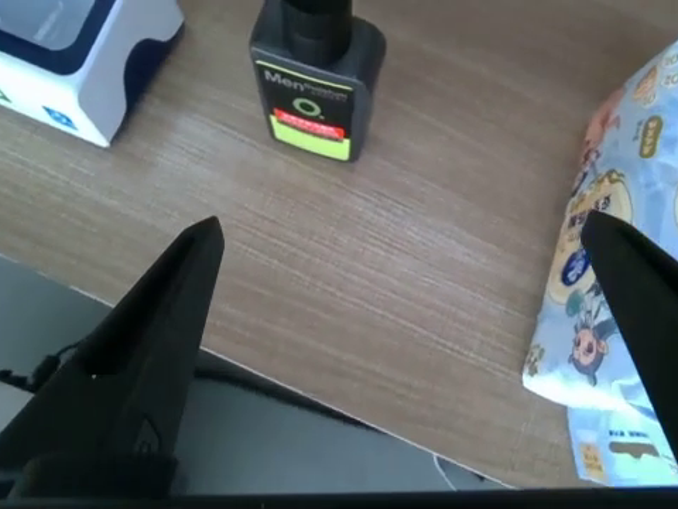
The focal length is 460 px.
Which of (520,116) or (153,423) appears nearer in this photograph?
(153,423)

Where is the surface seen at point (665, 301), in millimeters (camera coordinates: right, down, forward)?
(63, 9, 84)

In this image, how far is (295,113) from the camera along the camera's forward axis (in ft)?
0.897

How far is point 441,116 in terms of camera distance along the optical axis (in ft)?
1.082

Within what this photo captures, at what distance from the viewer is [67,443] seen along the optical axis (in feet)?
0.216

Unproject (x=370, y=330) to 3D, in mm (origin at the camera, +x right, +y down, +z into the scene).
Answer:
(22, 50, 303)

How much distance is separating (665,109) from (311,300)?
0.233 m

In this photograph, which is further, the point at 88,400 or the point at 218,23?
the point at 218,23

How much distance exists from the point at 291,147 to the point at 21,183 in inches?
7.02

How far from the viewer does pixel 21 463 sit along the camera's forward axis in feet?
0.209

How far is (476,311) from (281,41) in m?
0.205

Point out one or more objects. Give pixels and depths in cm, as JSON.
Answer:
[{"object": "black pump bottle", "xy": [314, 92], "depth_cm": 24.5}]

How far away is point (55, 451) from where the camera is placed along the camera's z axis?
2.56 inches

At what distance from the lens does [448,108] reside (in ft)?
1.087

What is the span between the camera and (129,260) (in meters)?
0.305

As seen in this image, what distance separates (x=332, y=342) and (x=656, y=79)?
249 millimetres

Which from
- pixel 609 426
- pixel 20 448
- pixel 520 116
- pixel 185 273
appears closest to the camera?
pixel 20 448

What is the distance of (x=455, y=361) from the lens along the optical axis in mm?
301
